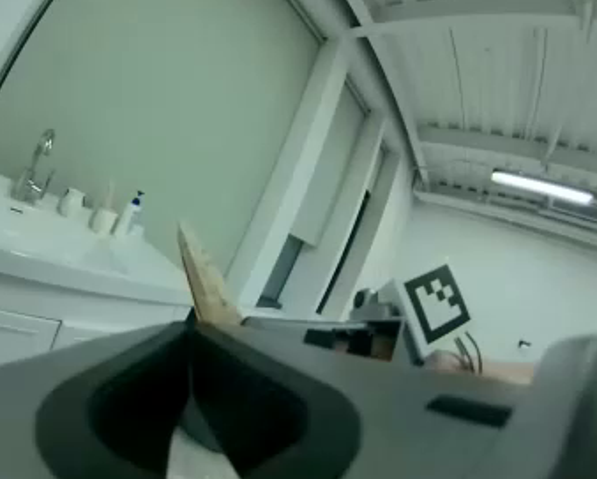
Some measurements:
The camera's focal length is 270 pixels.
How far into the scene is the spot at pixel (159, 4), counting from the camera? About 31.1 inches.
Which one is farther, camera-wise: the spot at pixel (140, 55) or the spot at pixel (348, 349)? The spot at pixel (140, 55).
Depth-wise, which is further back, the spot at pixel (151, 241) or the spot at pixel (126, 327)? The spot at pixel (151, 241).
Give me the range from the camera to the spot at pixel (219, 82). About 47.4 inches.
what is distance of the spot at pixel (287, 290) to the camera About 106.1 inches.
